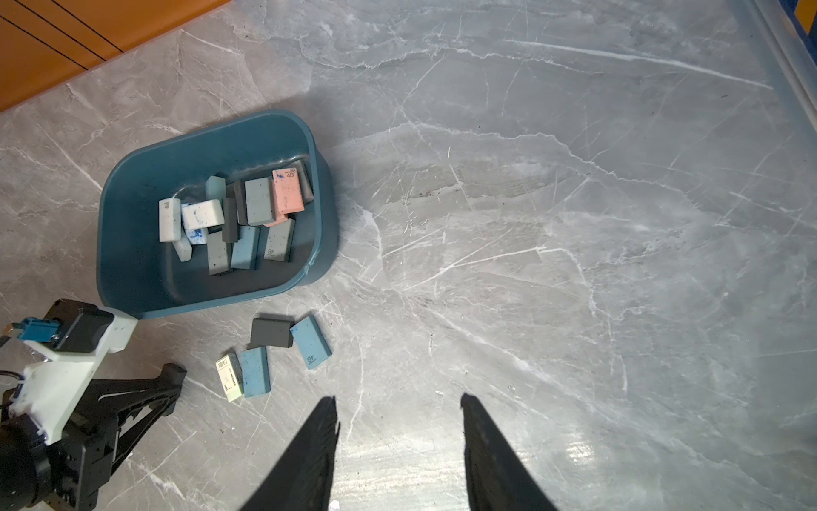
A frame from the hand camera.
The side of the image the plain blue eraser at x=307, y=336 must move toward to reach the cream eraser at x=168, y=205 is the left.
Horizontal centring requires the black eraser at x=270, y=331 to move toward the right.
